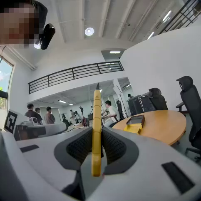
Tell me the distance from the viewpoint to the surface at 73,85.
Answer:
3.1 m
The surface at 49,73 from the surface at 58,49, distance?
Answer:
2.1 m
Tell me which of the surface at 116,63 and the surface at 48,83 sits nearer to the lens.
Answer:
The surface at 48,83
Which is at less depth: the surface at 58,49 or the surface at 39,97?
Answer:
The surface at 39,97
How much distance separates the camera from the surface at 49,73?
Answer:
3.0 m
Quick one: depth of the surface at 142,54?
Answer:
2.1 m
how far is it the surface at 142,54 to the surface at 116,63
Answer:
2.0 m
